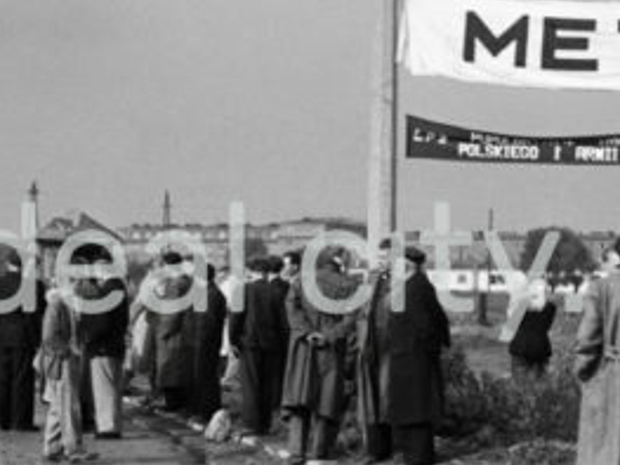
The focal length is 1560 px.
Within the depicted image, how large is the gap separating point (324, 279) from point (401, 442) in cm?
161

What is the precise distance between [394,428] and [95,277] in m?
3.78

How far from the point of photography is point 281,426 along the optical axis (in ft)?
55.3

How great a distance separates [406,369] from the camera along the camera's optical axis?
12887 mm

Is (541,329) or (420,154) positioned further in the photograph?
(541,329)

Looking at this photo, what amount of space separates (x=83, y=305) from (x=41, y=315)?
7.87 ft

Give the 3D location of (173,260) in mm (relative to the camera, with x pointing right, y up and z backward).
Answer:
(-1552, -323, -17709)

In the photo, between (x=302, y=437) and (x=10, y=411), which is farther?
(x=10, y=411)

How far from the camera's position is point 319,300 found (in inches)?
542

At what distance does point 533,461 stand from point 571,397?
1.42 m

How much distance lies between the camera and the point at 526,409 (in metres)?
13.9

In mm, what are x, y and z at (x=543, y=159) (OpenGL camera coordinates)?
(2131, 666, -14211)

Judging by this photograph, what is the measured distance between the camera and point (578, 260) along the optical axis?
66.1 meters

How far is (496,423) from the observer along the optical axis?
1402 cm

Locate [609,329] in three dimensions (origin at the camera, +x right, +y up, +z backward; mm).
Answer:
(1854, -599, -9603)

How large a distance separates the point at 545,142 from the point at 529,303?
15.0ft

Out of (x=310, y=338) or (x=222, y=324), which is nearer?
(x=310, y=338)

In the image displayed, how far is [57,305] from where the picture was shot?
1493cm

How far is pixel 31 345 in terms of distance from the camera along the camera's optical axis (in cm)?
1707

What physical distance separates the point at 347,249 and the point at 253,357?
5.44 feet

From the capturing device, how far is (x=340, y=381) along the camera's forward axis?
45.4 feet
